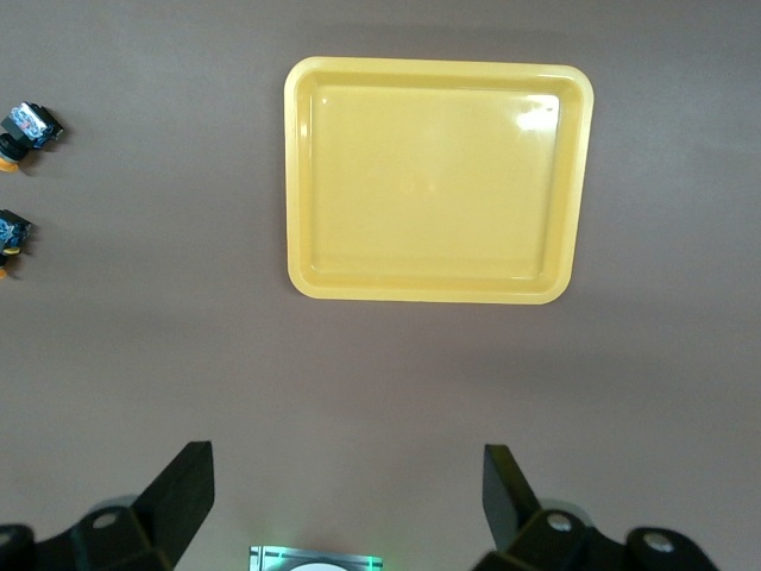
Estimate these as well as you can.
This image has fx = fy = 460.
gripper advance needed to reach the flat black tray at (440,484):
Can't see any flat black tray
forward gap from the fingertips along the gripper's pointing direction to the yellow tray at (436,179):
0.392 metres
